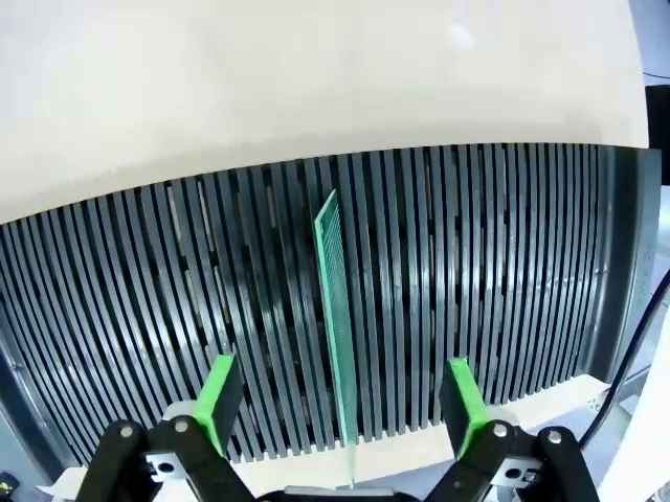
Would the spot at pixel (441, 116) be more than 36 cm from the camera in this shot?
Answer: no
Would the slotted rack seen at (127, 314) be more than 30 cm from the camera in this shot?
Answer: no
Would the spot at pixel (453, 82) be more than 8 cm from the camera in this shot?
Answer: yes
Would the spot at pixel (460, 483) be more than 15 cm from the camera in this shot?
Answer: no
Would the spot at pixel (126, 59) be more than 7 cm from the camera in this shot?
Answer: yes
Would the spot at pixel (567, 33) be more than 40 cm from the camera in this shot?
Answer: no
